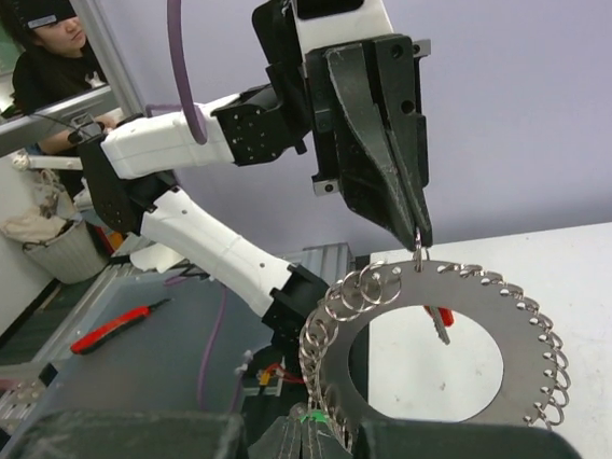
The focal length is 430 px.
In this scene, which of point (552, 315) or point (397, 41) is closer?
point (397, 41)

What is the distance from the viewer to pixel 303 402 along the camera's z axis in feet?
1.664

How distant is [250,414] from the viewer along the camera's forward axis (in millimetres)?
514

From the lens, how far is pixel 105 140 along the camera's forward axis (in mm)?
480

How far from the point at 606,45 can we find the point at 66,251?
1862 millimetres

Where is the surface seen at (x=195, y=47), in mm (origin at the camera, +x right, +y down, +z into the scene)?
(-162, -266, 615)

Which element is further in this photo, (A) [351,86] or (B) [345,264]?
(B) [345,264]

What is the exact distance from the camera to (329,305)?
0.239 metres

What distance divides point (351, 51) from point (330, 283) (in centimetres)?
49.3

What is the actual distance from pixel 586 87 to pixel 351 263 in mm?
444

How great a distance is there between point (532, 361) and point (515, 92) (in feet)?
1.730

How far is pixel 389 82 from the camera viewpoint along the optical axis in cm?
22.8

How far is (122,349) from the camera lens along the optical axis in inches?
26.26

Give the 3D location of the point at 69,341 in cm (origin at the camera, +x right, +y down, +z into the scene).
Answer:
(-39.7, 18.7, 70.2)

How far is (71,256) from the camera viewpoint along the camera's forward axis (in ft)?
5.796

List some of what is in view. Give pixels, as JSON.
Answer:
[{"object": "band", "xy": [498, 325]}, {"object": "red-headed key", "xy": [440, 320]}]

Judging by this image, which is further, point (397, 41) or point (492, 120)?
point (492, 120)

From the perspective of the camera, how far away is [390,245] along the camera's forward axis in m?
0.798
